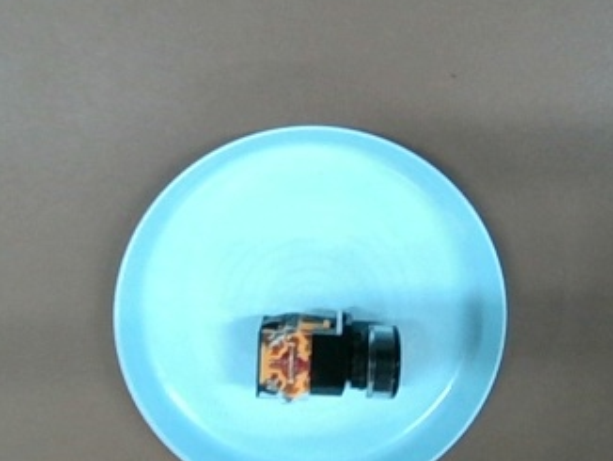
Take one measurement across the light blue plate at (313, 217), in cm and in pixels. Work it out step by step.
Actual size ≈ 18.6 cm
Edge pixels: (115, 315), (504, 315)
Size in pixels = 504 - 115 = 389 px
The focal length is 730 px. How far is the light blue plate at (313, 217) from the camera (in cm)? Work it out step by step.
Distance = focal length * actual size / size in pixels = 730 * 18.6 / 389 = 34.9 cm
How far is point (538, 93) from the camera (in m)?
0.347
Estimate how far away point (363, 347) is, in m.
0.338
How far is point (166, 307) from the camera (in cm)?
35.7
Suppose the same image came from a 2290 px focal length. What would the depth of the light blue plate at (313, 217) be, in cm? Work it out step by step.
Distance = focal length * actual size / size in pixels = 2290 * 18.6 / 389 = 109.5 cm
